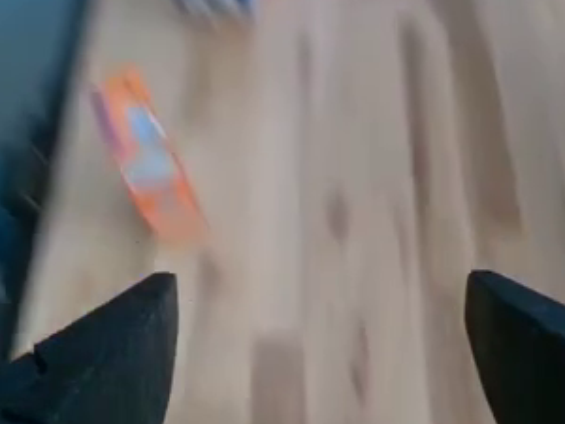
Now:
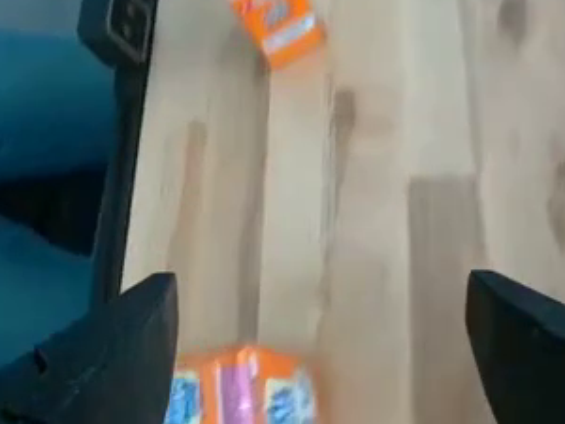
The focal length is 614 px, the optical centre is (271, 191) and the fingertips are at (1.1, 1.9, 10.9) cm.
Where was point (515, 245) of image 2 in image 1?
[326, 394]
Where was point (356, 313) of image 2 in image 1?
out of view
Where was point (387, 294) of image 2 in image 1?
out of view
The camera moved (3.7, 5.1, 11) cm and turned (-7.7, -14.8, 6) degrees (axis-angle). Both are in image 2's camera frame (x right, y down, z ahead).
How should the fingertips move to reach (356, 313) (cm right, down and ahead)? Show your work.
Match in image 1: out of view, so can't triangulate
Depth by eye ≈ 34.6 cm
Right of the camera = (x − centre x) × depth ÷ focal length = (356 − 271) × 34.6 ÷ 614 = 4.8 cm
Down from the camera = (y − centre y) × depth ÷ focal length = (313 − 191) × 34.6 ÷ 614 = 6.9 cm
Offset = (right, down, depth) − fingertips = (4.8, 6.9, 34.6) − (1.1, 1.9, 10.9) = (3.7, 5.0, 23.7) cm
If I closed now, would that point be between the fingertips? no
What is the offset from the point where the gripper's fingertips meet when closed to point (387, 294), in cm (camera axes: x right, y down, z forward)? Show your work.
Match in image 1: out of view, so can't triangulate
Depth by eye ≈ 34.4 cm
Right of the camera = (x − centre x) × depth ÷ focal length = (387 − 271) × 34.4 ÷ 614 = 6.5 cm
Down from the camera = (y − centre y) × depth ÷ focal length = (294 − 191) × 34.4 ÷ 614 = 5.8 cm
Offset = (right, down, depth) − fingertips = (6.5, 5.8, 34.4) − (1.1, 1.9, 10.9) = (5.4, 3.9, 23.5) cm
If I closed now, would that point be between the fingertips? no
